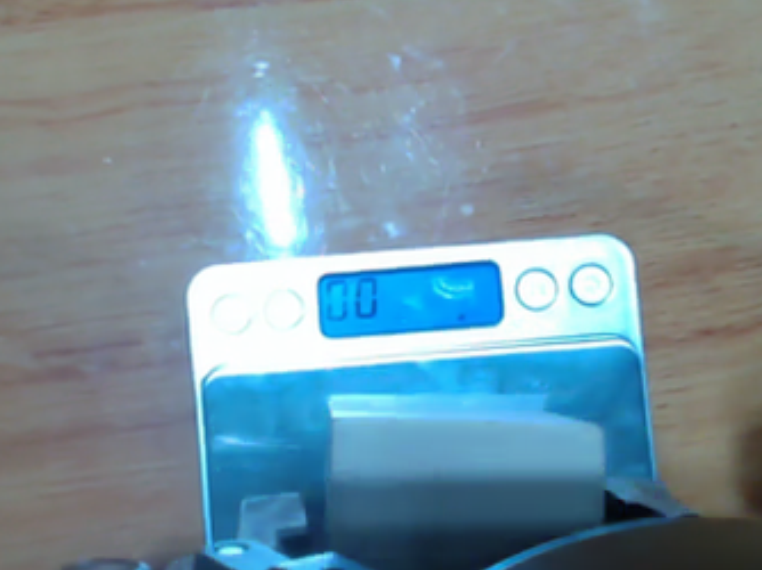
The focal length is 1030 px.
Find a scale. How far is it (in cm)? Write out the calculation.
Pixel: (457, 324)
Endpoints: (197, 410), (643, 374)
Span in the image = √((643 - 197)² + (410 - 374)²) = 447 px
Real span ≈ 10.9 cm
Depth = focal length · real span / span in the image = 1030 · 10.9 / 447 = 25.1 cm
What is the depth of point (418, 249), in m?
0.260
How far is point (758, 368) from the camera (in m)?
0.262
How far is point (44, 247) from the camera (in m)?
0.268
